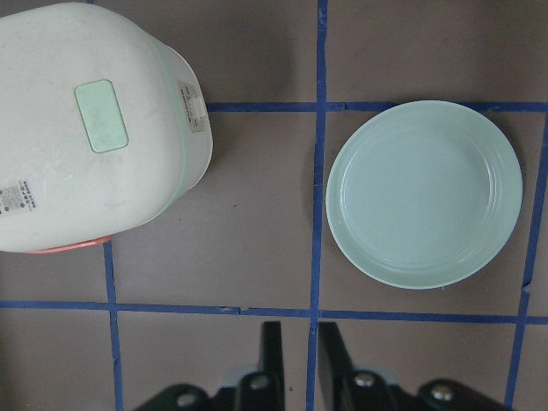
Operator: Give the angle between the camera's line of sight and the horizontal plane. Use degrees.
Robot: 77°
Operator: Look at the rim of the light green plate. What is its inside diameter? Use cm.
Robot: 19 centimeters
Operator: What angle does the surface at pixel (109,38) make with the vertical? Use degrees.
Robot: 66°
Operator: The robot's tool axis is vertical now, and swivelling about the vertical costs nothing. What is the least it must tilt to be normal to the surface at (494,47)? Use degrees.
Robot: 0°
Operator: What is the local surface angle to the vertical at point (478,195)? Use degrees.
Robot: 87°
